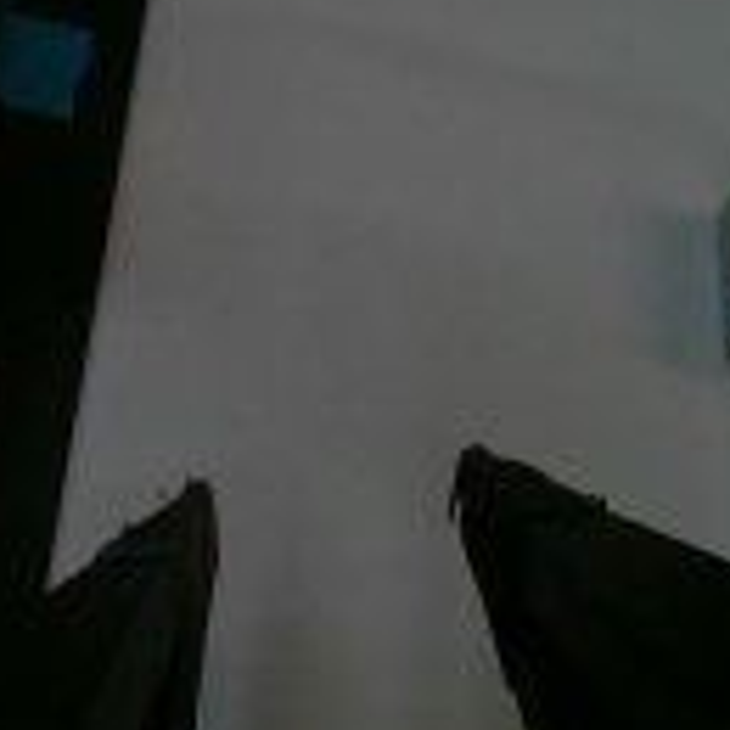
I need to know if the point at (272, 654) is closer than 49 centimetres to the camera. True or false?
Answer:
True.
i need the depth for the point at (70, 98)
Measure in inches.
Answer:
The point at (70, 98) sits about 9.1 inches away.
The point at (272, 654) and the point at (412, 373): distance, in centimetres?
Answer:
Roughly 6.4 centimetres.
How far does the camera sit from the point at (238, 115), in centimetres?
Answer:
The depth is 23.8 centimetres.
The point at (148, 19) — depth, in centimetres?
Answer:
Approximately 24.2 centimetres.
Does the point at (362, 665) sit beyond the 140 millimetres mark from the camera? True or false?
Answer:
True.
